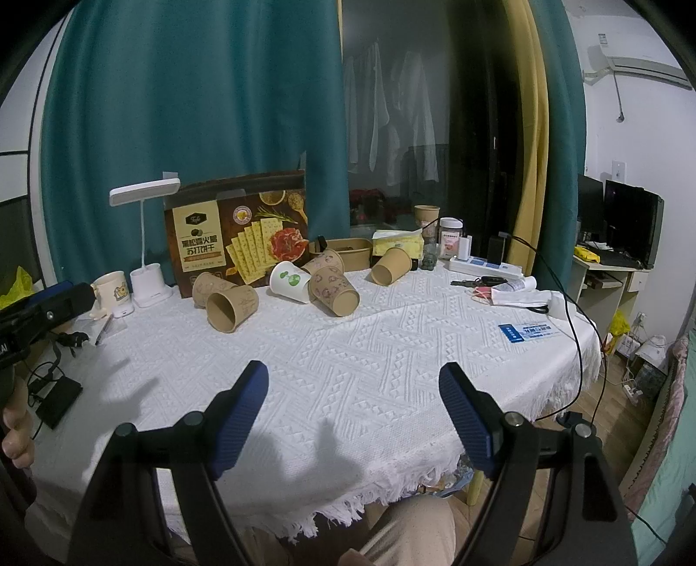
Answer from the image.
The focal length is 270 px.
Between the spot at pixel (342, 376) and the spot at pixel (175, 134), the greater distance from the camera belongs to the spot at pixel (175, 134).
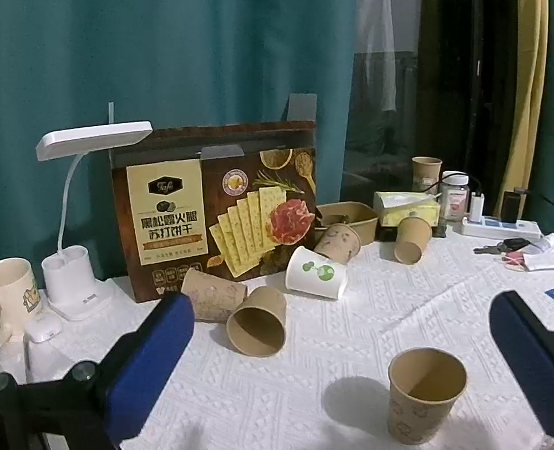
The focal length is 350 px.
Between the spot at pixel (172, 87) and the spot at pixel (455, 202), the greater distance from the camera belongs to the spot at pixel (455, 202).
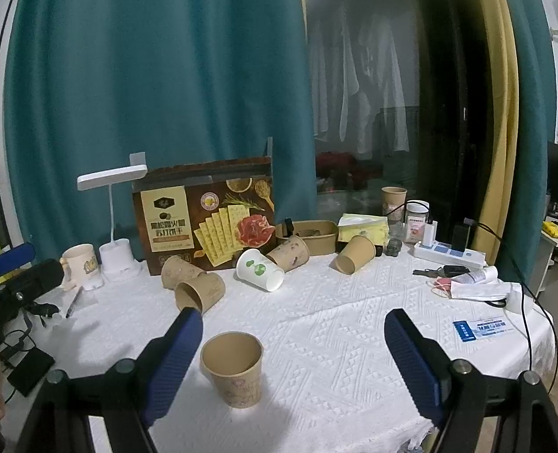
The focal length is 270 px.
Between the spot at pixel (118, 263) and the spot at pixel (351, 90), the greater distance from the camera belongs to the spot at pixel (351, 90).
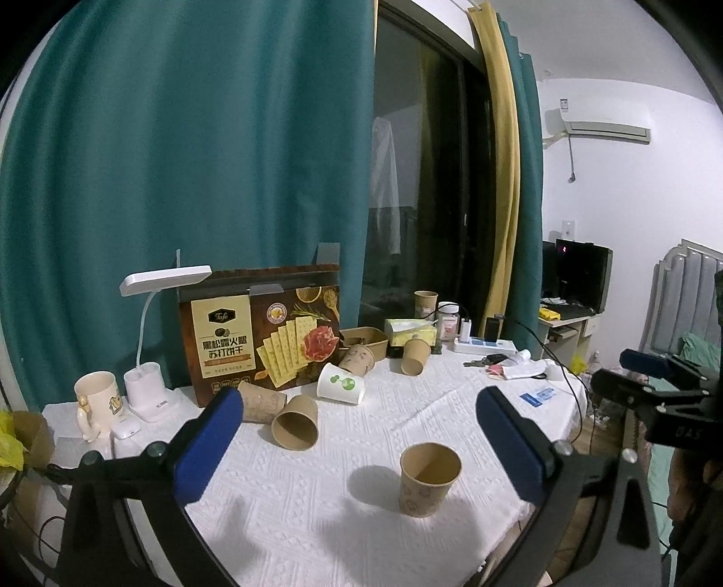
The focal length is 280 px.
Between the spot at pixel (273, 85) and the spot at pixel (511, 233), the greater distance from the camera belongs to the spot at pixel (511, 233).
